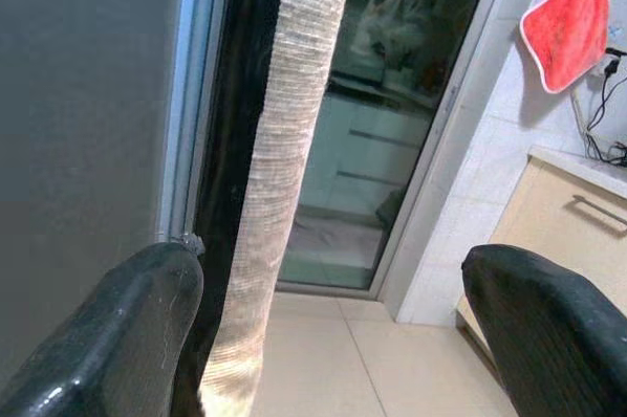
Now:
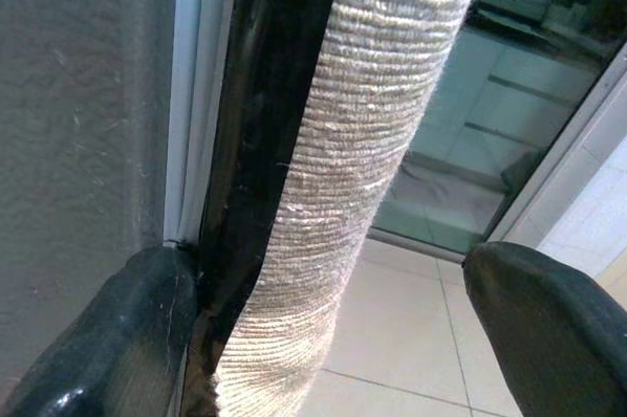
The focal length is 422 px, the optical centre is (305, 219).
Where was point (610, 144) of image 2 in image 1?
[452, 175]
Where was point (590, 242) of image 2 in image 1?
[456, 258]
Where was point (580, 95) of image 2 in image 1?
[422, 139]
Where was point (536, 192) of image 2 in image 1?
[406, 223]
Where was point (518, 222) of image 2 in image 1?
[398, 251]
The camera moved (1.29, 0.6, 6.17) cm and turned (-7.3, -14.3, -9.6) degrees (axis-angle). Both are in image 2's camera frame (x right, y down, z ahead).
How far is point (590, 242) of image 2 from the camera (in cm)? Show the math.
Match in image 1: (456, 258)
Lens distortion: small
Corrected for the turn = (456, 258) rotated by (7.3, 14.3, 9.6) degrees = (582, 243)
Shift in x = 582 − 590 = -8 px, too small to triangulate
Estimated depth ≈ 113.3 cm
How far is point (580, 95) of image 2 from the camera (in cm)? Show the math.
Match in image 1: (422, 139)
Lens distortion: small
Corrected for the turn = (422, 139) rotated by (7.3, 14.3, 9.6) degrees = (572, 102)
Shift in x = 572 − 580 = -8 px, too small to triangulate
Estimated depth ≈ 106.7 cm
